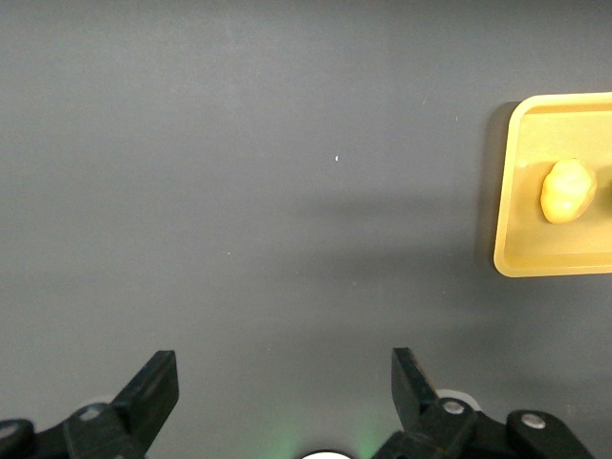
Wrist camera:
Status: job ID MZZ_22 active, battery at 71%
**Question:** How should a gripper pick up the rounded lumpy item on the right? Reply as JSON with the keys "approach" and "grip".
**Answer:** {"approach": "from above, staying clear of the raised rim around it", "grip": "close gently on opposite sides, as it is rounded and could roll"}

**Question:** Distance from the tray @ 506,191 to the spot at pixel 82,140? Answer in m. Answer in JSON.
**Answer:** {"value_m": 0.613}

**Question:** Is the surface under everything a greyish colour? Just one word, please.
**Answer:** Yes

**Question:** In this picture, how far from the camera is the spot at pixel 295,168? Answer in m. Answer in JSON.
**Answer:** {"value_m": 0.542}

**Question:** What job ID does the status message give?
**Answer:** It's MZZ_22.

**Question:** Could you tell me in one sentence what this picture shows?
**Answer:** A yellow, lumpy, potato-like object sits in a yellow tray on a plain grey surface, with black gripper parts visible along the bottom edge.

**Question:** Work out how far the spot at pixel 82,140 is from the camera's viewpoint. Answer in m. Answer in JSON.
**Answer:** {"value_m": 0.525}

